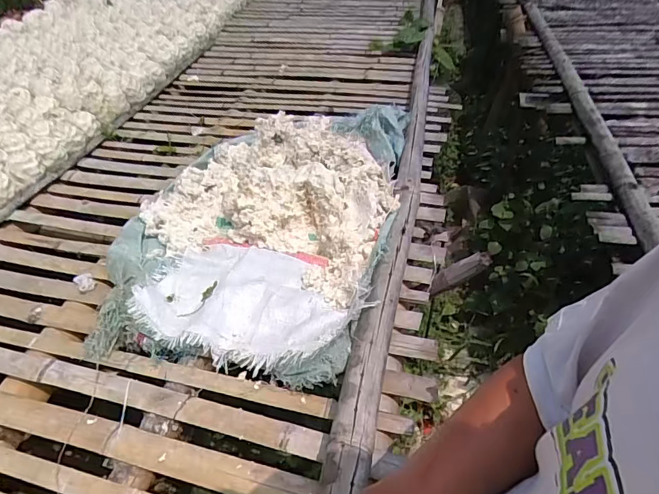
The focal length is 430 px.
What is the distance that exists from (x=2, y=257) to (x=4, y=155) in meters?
0.361

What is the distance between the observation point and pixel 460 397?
146.8 cm

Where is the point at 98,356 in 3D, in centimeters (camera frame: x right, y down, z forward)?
(-39.7, 18.9, 74.5)

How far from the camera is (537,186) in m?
1.937

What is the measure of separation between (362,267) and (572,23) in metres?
2.202

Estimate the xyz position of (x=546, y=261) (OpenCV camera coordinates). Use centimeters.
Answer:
(69.0, 4.7, 137.4)

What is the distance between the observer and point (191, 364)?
73.7cm

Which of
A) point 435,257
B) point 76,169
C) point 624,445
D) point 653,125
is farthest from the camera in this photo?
point 653,125

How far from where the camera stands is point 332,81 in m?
1.619

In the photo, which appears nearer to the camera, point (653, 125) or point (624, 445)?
point (624, 445)

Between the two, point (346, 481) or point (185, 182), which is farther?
point (185, 182)

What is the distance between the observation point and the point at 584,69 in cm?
172.5

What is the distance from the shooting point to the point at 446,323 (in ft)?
5.561

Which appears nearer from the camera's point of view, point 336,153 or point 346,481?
point 346,481

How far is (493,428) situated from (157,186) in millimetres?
1027

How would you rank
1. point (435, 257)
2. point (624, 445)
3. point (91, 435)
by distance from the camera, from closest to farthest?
point (624, 445)
point (91, 435)
point (435, 257)

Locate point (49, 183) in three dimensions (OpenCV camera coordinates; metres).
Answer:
(-0.767, -0.175, 1.189)

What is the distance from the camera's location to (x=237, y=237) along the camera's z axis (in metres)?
0.917

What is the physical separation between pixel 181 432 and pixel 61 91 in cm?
129.7

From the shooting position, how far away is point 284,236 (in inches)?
36.00

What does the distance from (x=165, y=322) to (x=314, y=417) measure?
1.007 feet

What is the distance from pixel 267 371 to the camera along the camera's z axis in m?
0.672

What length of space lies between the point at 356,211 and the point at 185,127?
794mm
